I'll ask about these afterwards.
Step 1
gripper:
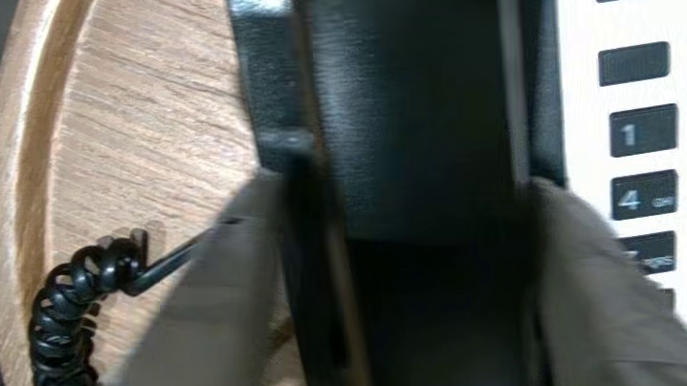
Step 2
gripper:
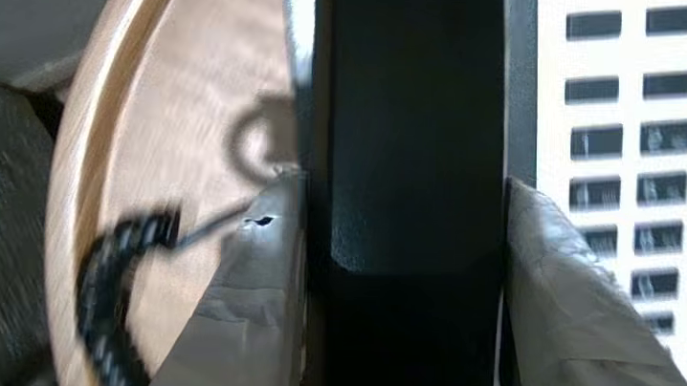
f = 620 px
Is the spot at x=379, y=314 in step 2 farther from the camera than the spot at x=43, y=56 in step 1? no
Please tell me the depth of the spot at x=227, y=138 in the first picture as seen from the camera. 194 mm
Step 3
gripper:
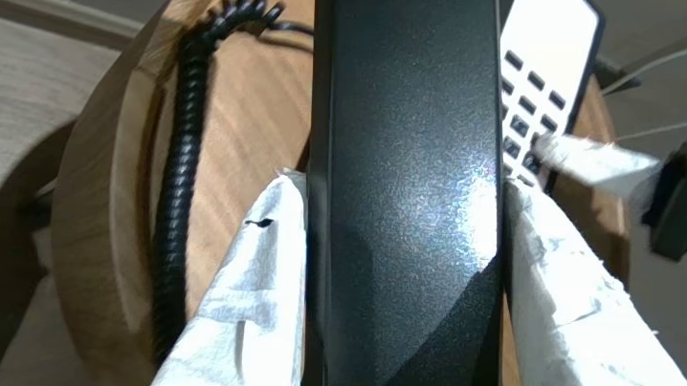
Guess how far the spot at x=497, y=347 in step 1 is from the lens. 120 mm
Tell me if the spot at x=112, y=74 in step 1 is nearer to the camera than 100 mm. no
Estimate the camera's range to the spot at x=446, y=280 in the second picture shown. 98 mm
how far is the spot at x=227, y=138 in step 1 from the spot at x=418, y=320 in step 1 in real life 98 mm
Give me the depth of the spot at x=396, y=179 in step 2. 98 mm
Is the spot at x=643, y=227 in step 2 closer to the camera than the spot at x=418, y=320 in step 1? no
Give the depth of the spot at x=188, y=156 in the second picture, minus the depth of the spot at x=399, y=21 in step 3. 123 mm
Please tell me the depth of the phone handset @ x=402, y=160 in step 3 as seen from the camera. 104 mm
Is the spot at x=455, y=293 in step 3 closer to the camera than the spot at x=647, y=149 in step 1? yes
